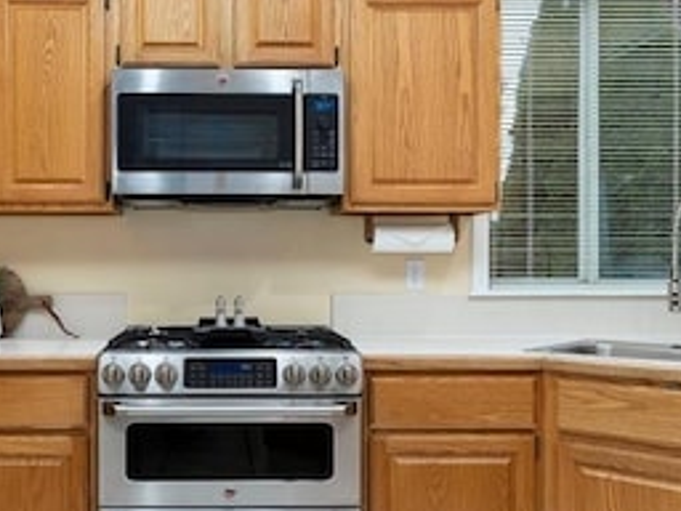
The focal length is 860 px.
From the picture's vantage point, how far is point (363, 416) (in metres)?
2.56

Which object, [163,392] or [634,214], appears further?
[634,214]

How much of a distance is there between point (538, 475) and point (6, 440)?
158cm

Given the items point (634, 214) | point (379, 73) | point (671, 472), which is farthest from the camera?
point (634, 214)

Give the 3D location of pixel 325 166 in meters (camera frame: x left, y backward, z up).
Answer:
(0.06, -2.76, 0.29)

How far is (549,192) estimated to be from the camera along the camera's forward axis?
3.39 meters

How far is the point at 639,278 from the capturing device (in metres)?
3.40

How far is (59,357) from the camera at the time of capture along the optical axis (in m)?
2.46

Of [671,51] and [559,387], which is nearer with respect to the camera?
[559,387]

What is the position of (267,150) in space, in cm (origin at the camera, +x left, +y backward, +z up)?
(24, -273, 34)

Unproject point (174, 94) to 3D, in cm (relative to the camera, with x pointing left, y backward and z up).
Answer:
(54, -269, 51)

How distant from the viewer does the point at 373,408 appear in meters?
2.58

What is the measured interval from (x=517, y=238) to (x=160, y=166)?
4.66ft

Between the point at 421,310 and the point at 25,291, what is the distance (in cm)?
147

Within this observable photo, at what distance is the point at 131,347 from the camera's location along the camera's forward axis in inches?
97.8

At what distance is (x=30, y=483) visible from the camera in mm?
2431

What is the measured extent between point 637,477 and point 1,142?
217 centimetres

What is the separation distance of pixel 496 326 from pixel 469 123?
0.81m

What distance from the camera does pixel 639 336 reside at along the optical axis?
3.34m

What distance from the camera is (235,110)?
2722mm

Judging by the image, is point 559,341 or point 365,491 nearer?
point 365,491

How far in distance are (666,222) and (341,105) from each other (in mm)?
1411

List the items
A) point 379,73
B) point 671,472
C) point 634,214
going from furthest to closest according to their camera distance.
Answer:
point 634,214 → point 379,73 → point 671,472
